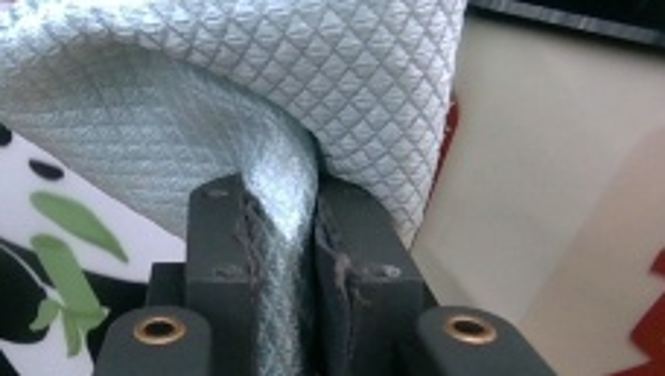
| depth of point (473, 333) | 73 millimeters. |
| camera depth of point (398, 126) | 87 millimeters. |
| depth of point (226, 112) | 87 millimeters. |
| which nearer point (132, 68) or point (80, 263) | Point (132, 68). |
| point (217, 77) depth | 83 millimeters. |
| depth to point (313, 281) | 88 millimeters. |
